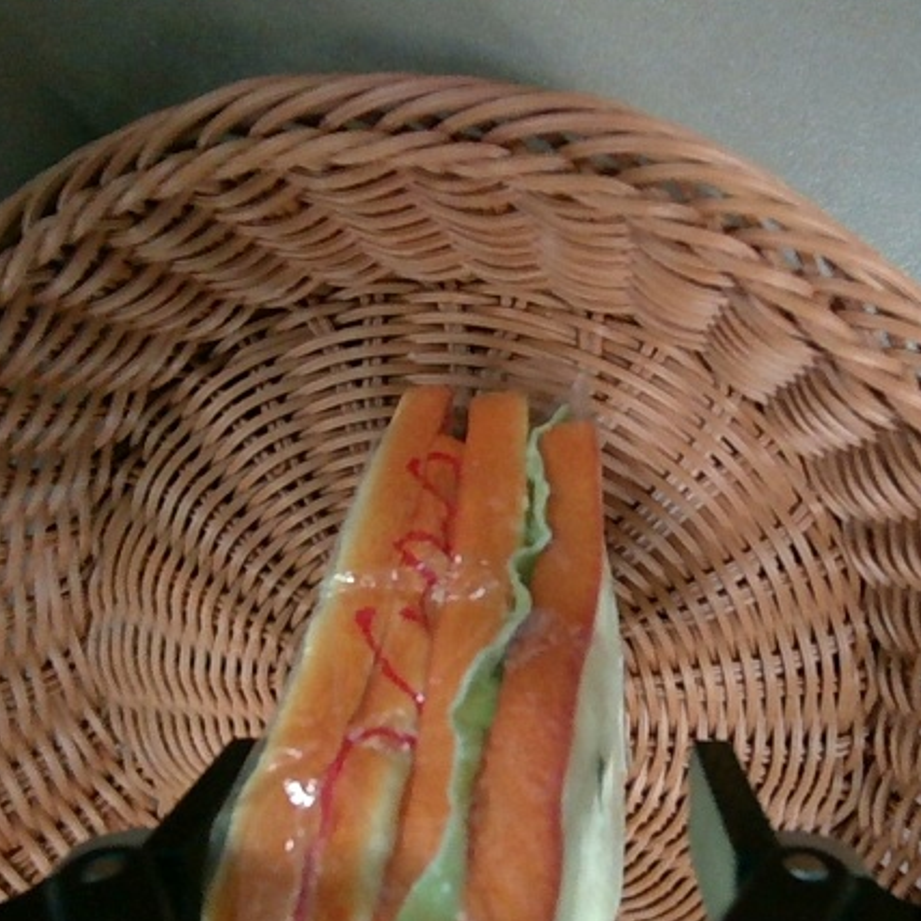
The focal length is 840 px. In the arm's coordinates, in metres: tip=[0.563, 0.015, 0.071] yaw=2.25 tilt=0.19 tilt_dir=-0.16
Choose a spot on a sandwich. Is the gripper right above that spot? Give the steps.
Sandwich: pixel (469, 658)
Going straight down, the gripper lands at: (541, 609)
Error right in the image ≈ 0.003 m
Error up in the image ≈ 0.035 m (measured parallel to the ground, though from here the point appears below the landing spot)
Image right, in the arm's axes = (cos(yaw), sin(yaw)) = (cos(2.25), sin(2.25)) = (-0.628, 0.778)
Image up, in the arm's axes = (-sin(yaw), cos(yaw)) = (-0.778, -0.628)
Move = error right × image right + error up × image up = 0.003 × (-0.628, 0.778) + 0.035 × (-0.778, -0.628) = (-0.029, -0.020) m
New position = tip + move = (0.563, 0.015) + (-0.029, -0.020) = (0.534, -0.005) m
Distance to move = √((-0.029)² + (-0.020)²) = 0.035 m
Lined up (within 0.02 m)? 0.035 ≥ 0.02, so no
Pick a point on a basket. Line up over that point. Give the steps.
Basket: pixel (825, 507)
Going straight down, the gripper lands at: (541, 609)
Error right in the image ≈ 0.071 m
Error up in the image ≈ 0.037 m
Image right, in the arm's axes = (cos(yaw), sin(yaw)) = (cos(2.25), sin(2.25)) = (-0.628, 0.778)
Image up, in the arm's axes = (-sin(yaw), cos(yaw)) = (-0.778, -0.628)
Move = error right × image right + error up × image up = 0.071 × (-0.628, 0.778) + 0.037 × (-0.778, -0.628) = (-0.073, 0.032) m
New position = tip + move = (0.563, 0.015) + (-0.073, 0.032) = (0.490, 0.047) m
Distance to move = √((-0.073)² + 0.032²) = 0.080 m
Already lined up (within 0.02 m)? 0.080 ≥ 0.02, so no
